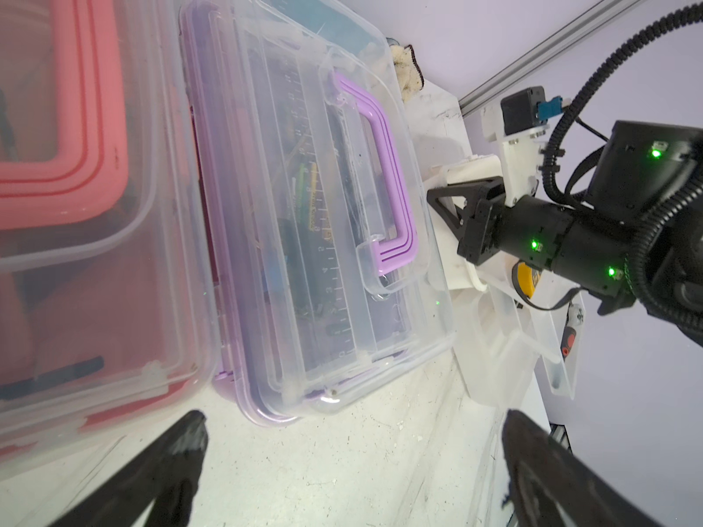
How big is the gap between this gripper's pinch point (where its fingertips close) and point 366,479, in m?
0.24

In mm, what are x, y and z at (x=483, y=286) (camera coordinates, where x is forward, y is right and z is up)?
(331, 151, -24)

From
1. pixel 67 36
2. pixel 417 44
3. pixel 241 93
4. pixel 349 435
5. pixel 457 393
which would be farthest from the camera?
pixel 417 44

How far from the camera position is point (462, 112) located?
732mm

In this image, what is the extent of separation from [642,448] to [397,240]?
71.2cm

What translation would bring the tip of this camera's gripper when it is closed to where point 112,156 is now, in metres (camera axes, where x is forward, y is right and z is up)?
(0.015, -0.091, 0.087)

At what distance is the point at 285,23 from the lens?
0.19m

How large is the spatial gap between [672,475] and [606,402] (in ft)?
0.44

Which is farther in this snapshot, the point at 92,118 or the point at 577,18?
the point at 577,18

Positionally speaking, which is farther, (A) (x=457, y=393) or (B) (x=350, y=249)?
(A) (x=457, y=393)

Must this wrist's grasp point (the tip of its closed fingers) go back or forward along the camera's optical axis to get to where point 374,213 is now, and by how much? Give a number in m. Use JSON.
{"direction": "forward", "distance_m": 0.114}

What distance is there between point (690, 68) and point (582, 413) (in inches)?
24.98

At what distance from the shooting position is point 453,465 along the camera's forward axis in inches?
14.75

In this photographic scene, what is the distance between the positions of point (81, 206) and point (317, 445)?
0.798 feet

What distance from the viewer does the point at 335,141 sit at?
20.1 centimetres

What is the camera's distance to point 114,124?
0.370 feet

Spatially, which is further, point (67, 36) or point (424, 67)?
point (424, 67)

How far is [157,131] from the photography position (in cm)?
12.8

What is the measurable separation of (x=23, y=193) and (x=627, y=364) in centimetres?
81.6

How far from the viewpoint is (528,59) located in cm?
62.9

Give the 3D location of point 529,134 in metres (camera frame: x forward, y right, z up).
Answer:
(0.261, 0.161, 0.109)

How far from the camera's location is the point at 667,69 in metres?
0.51

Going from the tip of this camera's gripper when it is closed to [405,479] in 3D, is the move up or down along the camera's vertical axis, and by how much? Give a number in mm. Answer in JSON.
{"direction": "down", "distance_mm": 170}

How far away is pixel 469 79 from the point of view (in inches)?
26.05

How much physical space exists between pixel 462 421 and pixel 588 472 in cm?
38.9

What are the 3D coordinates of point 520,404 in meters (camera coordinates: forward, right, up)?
(0.534, 0.311, -0.243)

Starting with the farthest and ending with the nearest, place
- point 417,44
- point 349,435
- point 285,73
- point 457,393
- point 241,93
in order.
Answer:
point 417,44
point 457,393
point 349,435
point 285,73
point 241,93
